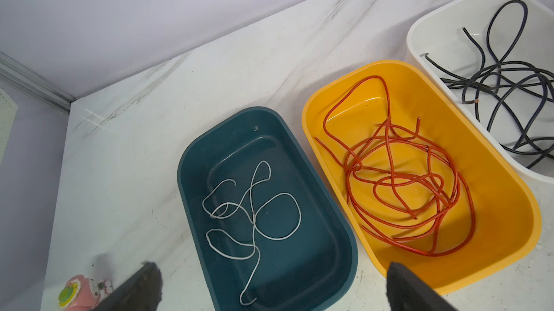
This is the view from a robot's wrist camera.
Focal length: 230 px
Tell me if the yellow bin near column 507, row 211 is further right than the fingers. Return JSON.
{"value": true}
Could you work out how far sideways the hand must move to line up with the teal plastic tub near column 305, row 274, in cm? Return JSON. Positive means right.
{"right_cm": 4.0}
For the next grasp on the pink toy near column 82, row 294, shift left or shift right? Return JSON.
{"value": "left"}
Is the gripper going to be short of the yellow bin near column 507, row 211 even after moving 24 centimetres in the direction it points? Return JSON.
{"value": false}
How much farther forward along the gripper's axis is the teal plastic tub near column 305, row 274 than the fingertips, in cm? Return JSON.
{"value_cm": 12.6}
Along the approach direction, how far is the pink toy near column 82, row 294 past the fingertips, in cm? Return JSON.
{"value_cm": 12.6}
